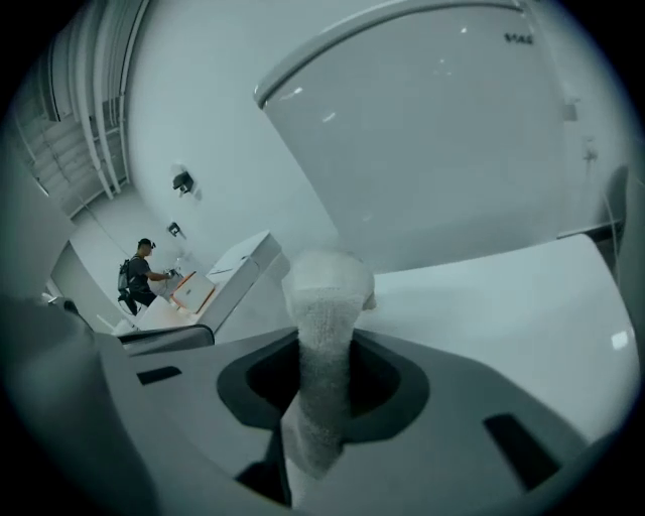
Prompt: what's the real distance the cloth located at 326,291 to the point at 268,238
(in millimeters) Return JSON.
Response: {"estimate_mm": 434}

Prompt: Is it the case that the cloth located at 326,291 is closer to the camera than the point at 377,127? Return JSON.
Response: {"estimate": true}

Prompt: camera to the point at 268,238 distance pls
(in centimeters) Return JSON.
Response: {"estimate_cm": 47.5}

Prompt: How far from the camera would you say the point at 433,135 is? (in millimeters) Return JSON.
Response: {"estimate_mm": 104}

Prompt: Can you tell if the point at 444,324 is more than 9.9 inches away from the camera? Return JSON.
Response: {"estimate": false}

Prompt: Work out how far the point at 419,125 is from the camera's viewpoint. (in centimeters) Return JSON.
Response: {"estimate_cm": 10.3}

